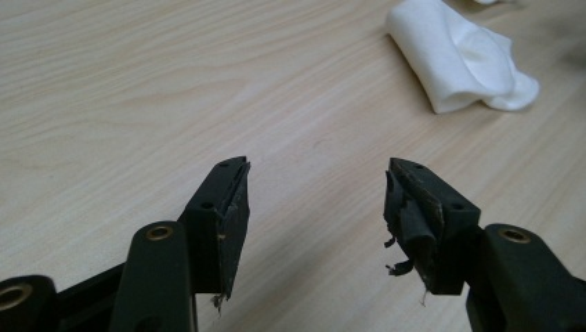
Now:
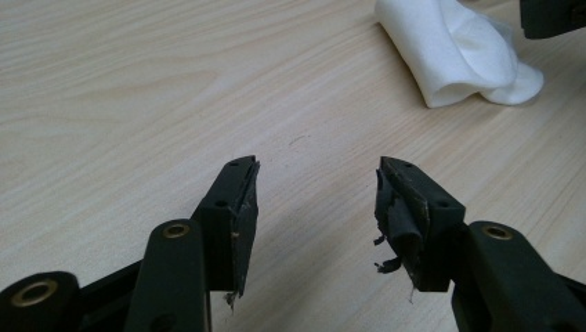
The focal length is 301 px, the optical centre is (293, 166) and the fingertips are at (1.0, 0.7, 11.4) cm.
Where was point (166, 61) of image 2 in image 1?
[198, 70]
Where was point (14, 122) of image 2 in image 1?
[67, 126]
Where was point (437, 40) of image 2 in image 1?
[443, 52]
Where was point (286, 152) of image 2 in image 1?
[311, 154]
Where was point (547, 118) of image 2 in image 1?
[542, 122]
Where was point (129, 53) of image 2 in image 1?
[164, 62]
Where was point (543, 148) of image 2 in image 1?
[539, 150]
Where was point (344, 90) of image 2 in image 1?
[360, 97]
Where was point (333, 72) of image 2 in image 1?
[349, 80]
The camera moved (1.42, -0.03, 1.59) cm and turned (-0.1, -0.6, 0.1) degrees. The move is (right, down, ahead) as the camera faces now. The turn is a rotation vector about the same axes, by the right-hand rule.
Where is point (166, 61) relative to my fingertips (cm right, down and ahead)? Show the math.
Match in image 1: (198, 70)
Lens distortion: small
Corrected for the turn = (198, 70) rotated by (0.1, 0.6, -0.1) degrees = (201, 70)
Shift in x = 201 - 166 = 35 px
Pixels from centre = 201 - 293 = -92 px
Depth = (focal length * move right - pixels from centre * move ahead) / shift = (301 * 1.42 - (-92) * 1.59) / 35 = (427.42 - (-146.28)) / 35 = 573.7 / 35 = 16.4 cm
Right of the camera = (x - centre x) * depth / focal length = (166 - 293) * 16.4 / 301 = -6.9 cm
Down from the camera = (y - centre y) * depth / focal length = (61 - 166) * 16.4 / 301 = -5.7 cm
From the fingertips = (right, down, depth) - fingertips = (-6.9, -5.7, 16.4) - (1.0, 0.7, 11.4) = (-7.9, -6.4, 5.0) cm
Between the fingers? no
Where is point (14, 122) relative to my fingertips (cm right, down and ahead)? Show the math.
Match in image 1: (67, 126)
Lens distortion: small
Corrected for the turn = (67, 126) rotated by (0.1, 0.6, -0.1) degrees = (72, 126)
Shift in x = 72 - 14 = 58 px
Pixels from centre = 72 - 293 = -221 px
Depth = (focal length * move right - pixels from centre * move ahead) / shift = (301 * 1.42 - (-221) * 1.59) / 58 = (427.42 - (-351.39)) / 58 = 778.81 / 58 = 13.4 cm
Right of the camera = (x - centre x) * depth / focal length = (14 - 293) * 13.4 / 301 = -12.4 cm
Down from the camera = (y - centre y) * depth / focal length = (122 - 166) * 13.4 / 301 = -2.0 cm
From the fingertips = (right, down, depth) - fingertips = (-12.4, -2.0, 13.4) - (1.0, 0.7, 11.4) = (-13.4, -2.7, 2.0) cm
Between the fingers? no
